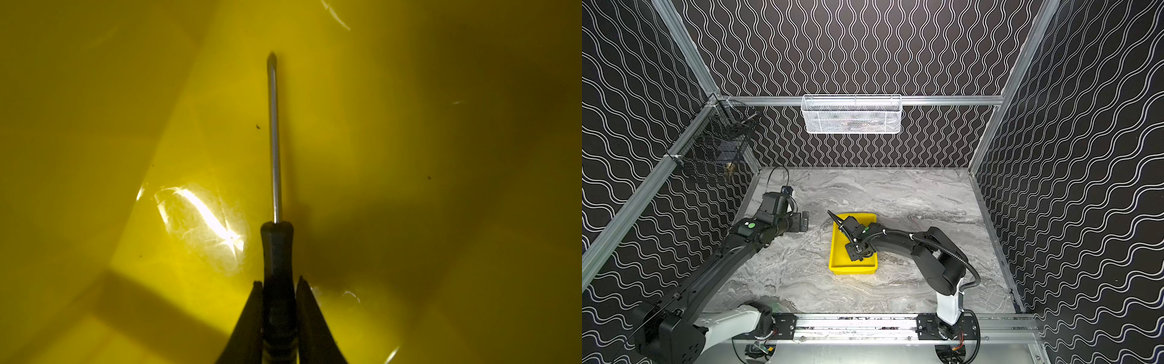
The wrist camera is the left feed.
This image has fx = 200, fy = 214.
Q: Looking at this photo, what's the depth of the screwdriver @ column 274, row 142 in cm? A rough figure will do. Answer in JSON.
A: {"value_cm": 9}
Q: How big a vertical shift, in the end effector's frame, aims the gripper at the screwdriver @ column 274, row 142 in cm? A rough figure will do. Answer in JSON. Count down as positive.
A: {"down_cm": -6}
